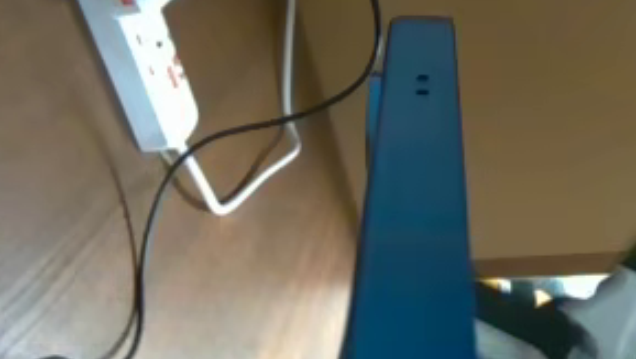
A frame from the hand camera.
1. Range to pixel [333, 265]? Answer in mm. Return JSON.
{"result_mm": 901}
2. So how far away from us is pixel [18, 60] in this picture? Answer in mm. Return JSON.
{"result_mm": 446}
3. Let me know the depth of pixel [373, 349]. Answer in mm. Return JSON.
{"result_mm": 81}
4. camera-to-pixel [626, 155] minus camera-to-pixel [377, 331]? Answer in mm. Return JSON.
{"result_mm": 763}
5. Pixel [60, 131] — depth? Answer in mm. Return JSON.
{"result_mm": 470}
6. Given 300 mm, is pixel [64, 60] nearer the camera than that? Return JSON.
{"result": false}
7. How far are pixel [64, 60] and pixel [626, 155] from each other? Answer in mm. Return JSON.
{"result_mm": 655}
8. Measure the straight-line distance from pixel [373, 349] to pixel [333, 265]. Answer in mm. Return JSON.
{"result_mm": 825}
